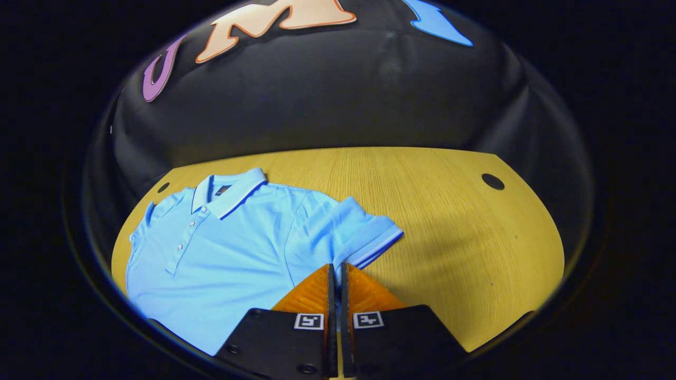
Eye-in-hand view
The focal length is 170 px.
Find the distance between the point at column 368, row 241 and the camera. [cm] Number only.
16.3
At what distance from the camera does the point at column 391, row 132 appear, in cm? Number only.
33.6
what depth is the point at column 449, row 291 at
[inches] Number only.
4.6
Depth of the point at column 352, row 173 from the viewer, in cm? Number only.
28.8
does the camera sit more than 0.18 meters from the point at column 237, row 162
Yes.
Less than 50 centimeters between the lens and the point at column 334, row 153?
Yes.
